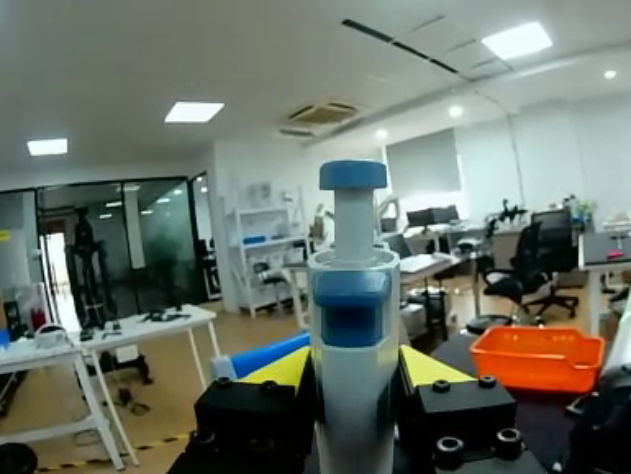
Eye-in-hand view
<question>Which has the lower depth value, pixel (441, 292) or pixel (348, 123)?</question>
<answer>pixel (441, 292)</answer>
<question>Which has the lower depth value, the white-and-blue pipette at (356, 382) or pixel (253, 109)?</question>
<answer>the white-and-blue pipette at (356, 382)</answer>
<question>Which has the lower depth value, pixel (436, 43) or pixel (476, 9)?</question>
<answer>pixel (476, 9)</answer>
